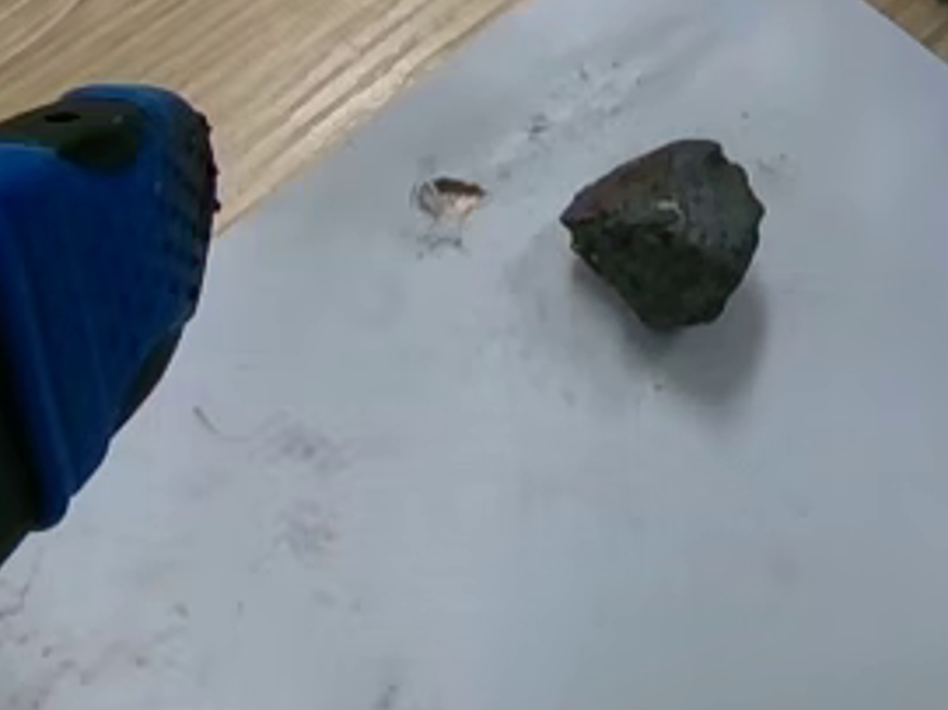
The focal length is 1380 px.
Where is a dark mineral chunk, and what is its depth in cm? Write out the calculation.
Location: (666, 229)
Opposite edges: (614, 287), (735, 166)
Apparent size = √((735 − 614)² + (287 − 166)²) = 171 px
True size ≈ 2.3 cm
Distance = focal length × true size ÷ apparent size = 1380 × 2.3 ÷ 171 = 18.6 cm
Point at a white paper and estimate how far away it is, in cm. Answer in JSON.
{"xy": [907, 613], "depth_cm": 16.8}
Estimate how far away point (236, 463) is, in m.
0.176
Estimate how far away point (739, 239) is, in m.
0.178
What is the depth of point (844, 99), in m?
0.211
